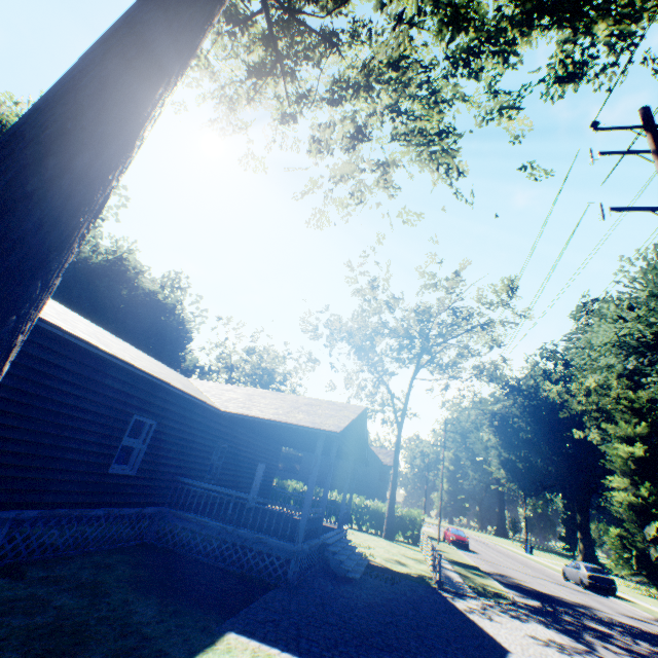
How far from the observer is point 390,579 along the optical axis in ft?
43.7

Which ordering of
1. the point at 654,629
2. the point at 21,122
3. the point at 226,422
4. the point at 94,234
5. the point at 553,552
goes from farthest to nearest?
the point at 553,552
the point at 94,234
the point at 654,629
the point at 226,422
the point at 21,122

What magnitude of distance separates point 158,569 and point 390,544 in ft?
65.0

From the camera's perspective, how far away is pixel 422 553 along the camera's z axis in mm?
22844

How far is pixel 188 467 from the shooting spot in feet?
40.3

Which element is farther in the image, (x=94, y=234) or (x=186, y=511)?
(x=94, y=234)

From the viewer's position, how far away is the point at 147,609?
646 centimetres

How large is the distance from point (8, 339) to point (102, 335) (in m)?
10.1

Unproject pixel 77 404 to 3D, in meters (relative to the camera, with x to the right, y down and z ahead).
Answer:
(-6.08, 1.83, 7.96)

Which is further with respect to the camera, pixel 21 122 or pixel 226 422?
pixel 226 422

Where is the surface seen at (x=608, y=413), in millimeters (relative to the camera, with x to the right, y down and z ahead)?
(33938, 10312, 40000)

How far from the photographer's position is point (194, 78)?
16641 mm

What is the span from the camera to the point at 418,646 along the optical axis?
765 cm

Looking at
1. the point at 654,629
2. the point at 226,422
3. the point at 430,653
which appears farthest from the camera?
the point at 654,629

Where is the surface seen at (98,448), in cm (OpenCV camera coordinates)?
(-603, 313, 860)

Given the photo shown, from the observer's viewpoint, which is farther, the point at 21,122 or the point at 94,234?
the point at 94,234

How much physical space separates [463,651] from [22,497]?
10.7 meters

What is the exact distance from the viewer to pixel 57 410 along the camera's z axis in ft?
24.6

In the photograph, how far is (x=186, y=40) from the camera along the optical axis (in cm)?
317

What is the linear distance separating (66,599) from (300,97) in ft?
50.4

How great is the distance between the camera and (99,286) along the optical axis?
38344mm

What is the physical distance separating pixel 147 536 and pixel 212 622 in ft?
18.6

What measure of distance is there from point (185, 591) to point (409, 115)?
531 inches
